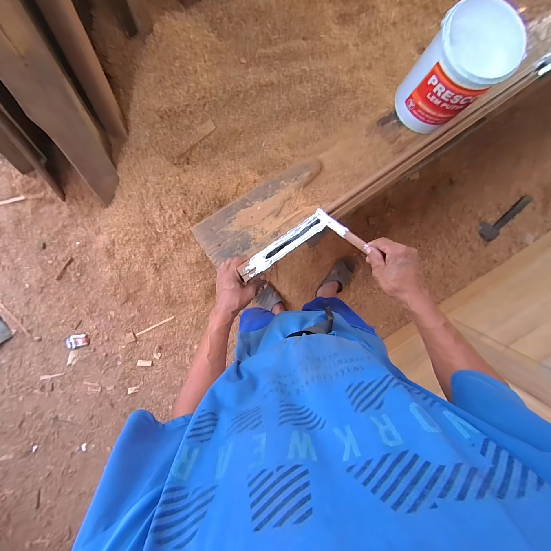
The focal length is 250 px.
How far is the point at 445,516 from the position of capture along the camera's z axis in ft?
0.51

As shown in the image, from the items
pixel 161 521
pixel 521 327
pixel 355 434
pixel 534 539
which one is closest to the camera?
pixel 534 539

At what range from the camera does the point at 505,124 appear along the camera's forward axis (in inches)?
48.87

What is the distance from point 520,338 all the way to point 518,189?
32.00 inches

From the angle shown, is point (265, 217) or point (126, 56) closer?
point (265, 217)

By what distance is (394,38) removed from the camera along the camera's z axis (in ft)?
2.65

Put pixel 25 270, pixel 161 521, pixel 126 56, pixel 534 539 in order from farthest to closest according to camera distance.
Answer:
1. pixel 25 270
2. pixel 126 56
3. pixel 161 521
4. pixel 534 539

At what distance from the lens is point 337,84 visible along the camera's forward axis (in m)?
0.80

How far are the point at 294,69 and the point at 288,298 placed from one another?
96.5 centimetres

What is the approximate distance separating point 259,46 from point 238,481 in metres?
1.07

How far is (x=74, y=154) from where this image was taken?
858mm

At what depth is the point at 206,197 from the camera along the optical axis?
2.903 feet

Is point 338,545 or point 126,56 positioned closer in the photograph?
point 338,545

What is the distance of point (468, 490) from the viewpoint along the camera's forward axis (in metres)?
0.17

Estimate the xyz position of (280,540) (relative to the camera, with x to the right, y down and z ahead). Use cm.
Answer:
(0.3, 17.5, 16.3)

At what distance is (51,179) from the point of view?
107.2cm

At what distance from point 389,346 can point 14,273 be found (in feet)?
6.51

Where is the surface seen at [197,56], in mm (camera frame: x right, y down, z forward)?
(-247, -690, 776)

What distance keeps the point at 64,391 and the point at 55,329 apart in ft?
1.09

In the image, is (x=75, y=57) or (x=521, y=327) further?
(x=521, y=327)

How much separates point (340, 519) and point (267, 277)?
1.15m

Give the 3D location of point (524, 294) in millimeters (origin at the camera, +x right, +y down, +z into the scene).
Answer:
(1169, 91, 1158)

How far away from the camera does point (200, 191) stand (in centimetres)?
87.8
